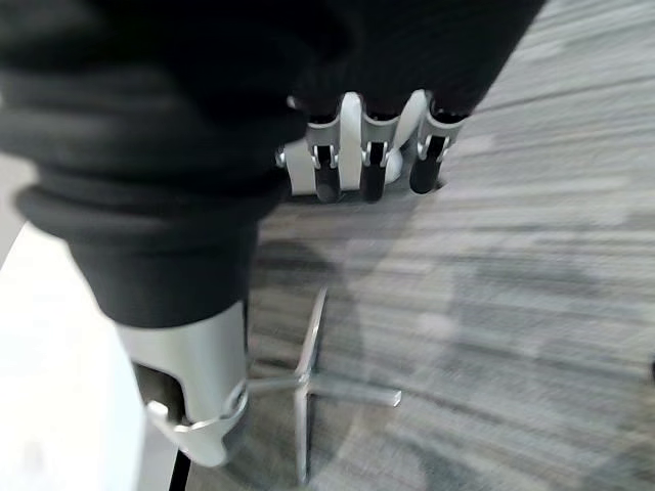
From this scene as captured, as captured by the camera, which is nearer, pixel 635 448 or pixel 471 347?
pixel 635 448

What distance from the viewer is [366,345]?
721 mm

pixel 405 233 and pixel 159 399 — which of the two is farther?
pixel 405 233

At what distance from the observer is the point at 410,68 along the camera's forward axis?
6.3cm

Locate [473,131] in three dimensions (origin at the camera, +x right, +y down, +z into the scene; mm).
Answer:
(356, -286, 716)

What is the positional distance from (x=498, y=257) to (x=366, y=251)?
0.914 ft

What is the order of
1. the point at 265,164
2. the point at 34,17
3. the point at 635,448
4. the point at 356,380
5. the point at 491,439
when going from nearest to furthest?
1. the point at 34,17
2. the point at 265,164
3. the point at 635,448
4. the point at 491,439
5. the point at 356,380

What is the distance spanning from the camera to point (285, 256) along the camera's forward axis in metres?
0.933

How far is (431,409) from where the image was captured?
2.001 ft

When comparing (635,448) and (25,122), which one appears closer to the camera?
(25,122)

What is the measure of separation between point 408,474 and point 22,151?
730 mm

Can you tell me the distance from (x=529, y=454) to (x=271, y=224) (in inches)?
31.36

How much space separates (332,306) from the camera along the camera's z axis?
80.0 cm

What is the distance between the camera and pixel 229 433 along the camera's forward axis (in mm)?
75

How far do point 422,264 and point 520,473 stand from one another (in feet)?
1.277

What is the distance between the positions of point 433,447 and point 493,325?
9.76 inches

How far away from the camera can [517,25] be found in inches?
2.21

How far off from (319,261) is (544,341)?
0.503 metres

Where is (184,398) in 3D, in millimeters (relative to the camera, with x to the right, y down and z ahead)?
(-25, 27, 64)

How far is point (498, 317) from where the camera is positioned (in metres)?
0.588

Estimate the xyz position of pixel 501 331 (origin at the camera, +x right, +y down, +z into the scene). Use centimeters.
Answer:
(33.9, 12.7, 57.9)

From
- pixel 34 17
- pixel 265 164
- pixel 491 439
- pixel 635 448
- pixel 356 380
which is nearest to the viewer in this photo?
pixel 34 17

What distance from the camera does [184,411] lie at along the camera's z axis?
0.216ft
